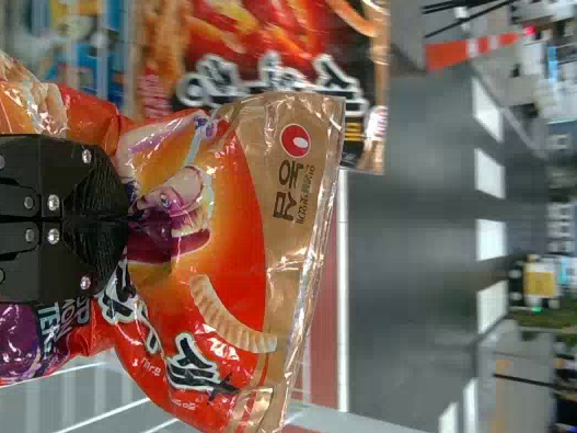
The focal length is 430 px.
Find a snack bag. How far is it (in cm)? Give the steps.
Position in the image: (222, 35)
Edge pixels: (132, 55), (386, 67)
Size in pixels = sqrt((386 - 132)^2 + (67 - 55)^2) = 254 px
Actual size: about 19.4 cm
Distance from the camera = focal length * actual size / size in pixels = 430 * 19.4 / 254 = 32.8 cm
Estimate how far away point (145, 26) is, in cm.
32.8
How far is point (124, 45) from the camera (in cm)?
41.4
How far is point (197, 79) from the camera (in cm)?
31.2
